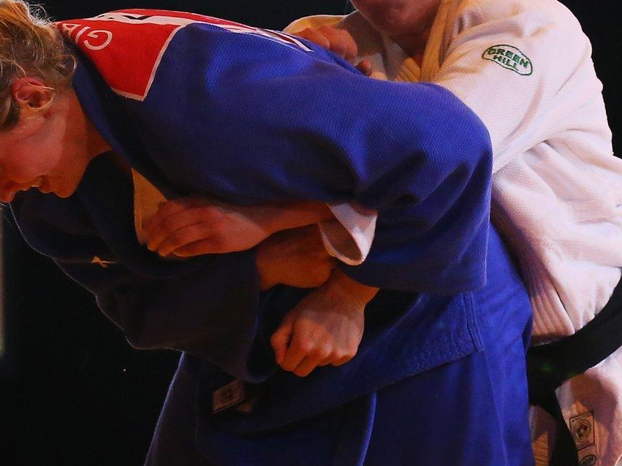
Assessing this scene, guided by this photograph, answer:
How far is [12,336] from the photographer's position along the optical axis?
952 centimetres

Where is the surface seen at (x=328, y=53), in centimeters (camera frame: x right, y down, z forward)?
(2, -20, 301)

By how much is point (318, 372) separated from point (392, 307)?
11cm

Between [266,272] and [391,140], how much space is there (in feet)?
1.06

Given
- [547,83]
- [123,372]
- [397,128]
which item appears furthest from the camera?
[123,372]

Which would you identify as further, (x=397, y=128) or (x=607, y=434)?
(x=607, y=434)

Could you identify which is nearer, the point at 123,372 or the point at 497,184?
the point at 497,184

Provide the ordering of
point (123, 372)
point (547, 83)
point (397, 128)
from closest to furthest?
1. point (397, 128)
2. point (547, 83)
3. point (123, 372)

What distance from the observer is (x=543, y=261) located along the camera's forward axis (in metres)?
3.18

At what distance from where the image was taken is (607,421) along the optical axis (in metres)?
3.27

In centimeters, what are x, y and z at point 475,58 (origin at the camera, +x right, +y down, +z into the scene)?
(19, -20, 307)

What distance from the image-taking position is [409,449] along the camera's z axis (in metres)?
2.92

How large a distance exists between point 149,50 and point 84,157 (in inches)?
6.6

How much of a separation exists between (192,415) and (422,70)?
1.82 ft

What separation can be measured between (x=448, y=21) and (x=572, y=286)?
40cm

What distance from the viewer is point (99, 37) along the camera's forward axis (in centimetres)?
279

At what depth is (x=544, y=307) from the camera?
3207 mm

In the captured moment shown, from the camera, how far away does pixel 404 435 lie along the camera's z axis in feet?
9.60

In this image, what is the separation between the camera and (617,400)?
325cm

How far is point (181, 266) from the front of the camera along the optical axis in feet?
9.43

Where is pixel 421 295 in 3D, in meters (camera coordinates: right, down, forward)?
(0.12, 0.07, 2.92)

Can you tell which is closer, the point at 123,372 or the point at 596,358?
the point at 596,358

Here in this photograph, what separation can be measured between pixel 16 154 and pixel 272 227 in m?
0.27
